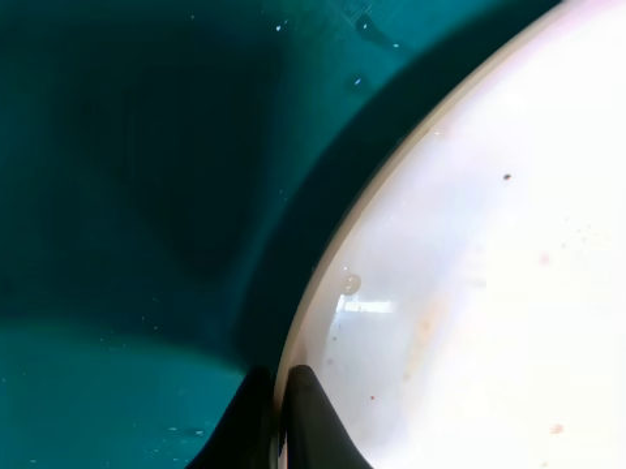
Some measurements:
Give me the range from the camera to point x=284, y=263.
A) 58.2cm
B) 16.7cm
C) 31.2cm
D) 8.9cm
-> D) 8.9cm
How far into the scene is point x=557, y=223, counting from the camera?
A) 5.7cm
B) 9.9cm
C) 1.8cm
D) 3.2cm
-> B) 9.9cm
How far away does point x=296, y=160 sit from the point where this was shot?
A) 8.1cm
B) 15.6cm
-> A) 8.1cm
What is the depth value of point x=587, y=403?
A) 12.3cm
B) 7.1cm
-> A) 12.3cm
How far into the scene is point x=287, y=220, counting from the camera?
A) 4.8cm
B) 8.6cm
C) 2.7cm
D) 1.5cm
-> B) 8.6cm
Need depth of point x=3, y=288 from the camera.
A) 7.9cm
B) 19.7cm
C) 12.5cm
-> A) 7.9cm
